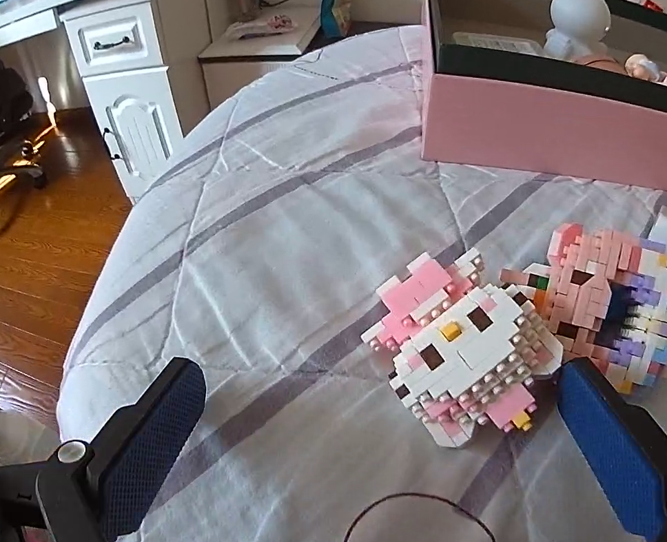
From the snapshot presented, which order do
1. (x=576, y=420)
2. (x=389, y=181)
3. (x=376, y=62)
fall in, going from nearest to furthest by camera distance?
(x=576, y=420) → (x=389, y=181) → (x=376, y=62)

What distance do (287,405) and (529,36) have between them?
363 millimetres

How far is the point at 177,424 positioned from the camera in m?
0.099

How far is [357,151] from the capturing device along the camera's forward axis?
0.196 metres

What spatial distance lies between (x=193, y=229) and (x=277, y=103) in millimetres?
104

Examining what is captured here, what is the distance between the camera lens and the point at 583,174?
0.185 meters

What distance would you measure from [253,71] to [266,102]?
915 millimetres

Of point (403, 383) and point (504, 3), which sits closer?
point (403, 383)

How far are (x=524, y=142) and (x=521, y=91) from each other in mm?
27

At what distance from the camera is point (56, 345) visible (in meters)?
0.957

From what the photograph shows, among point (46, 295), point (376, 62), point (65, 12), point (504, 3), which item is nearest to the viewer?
point (376, 62)

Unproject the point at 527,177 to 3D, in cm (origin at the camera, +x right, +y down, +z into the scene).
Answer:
(9.3, -4.5, 18.6)

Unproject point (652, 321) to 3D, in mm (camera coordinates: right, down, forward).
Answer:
(92, 17, 98)

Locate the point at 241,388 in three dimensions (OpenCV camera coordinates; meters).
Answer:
(-0.028, 0.035, 0.122)

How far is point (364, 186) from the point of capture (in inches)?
7.04

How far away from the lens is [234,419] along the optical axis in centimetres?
11.5

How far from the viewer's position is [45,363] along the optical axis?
3.024 feet

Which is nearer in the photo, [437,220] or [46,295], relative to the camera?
[437,220]

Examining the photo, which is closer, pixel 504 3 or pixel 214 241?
pixel 214 241

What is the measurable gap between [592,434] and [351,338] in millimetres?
76

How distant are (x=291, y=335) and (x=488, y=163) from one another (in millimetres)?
128

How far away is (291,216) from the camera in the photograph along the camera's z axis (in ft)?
0.550

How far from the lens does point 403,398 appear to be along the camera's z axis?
0.111 metres
